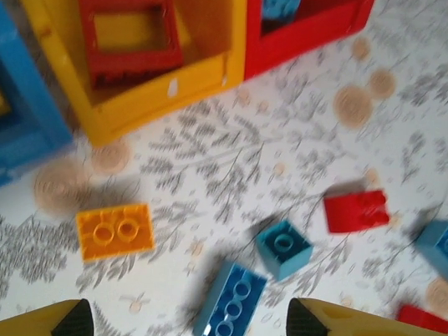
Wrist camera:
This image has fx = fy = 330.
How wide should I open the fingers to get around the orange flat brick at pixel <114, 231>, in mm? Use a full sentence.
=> The span of the orange flat brick at pixel <114, 231> from edge to edge is 32 millimeters.
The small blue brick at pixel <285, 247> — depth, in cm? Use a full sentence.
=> The small blue brick at pixel <285, 247> sits 25.3 centimeters from the camera.
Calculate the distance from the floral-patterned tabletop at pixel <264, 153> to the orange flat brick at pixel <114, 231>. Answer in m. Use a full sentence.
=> Measured point to point, the floral-patterned tabletop at pixel <264, 153> and the orange flat brick at pixel <114, 231> are 0.141 meters apart.
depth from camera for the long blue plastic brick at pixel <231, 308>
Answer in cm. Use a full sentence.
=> The long blue plastic brick at pixel <231, 308> sits 24.2 centimeters from the camera.
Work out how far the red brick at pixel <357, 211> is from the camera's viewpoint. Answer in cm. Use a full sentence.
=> The estimated depth of the red brick at pixel <357, 211> from the camera is 27.0 centimeters.
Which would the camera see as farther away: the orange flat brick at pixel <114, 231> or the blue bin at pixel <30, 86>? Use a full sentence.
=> Between the blue bin at pixel <30, 86> and the orange flat brick at pixel <114, 231>, the one that lies farther from the camera is the orange flat brick.
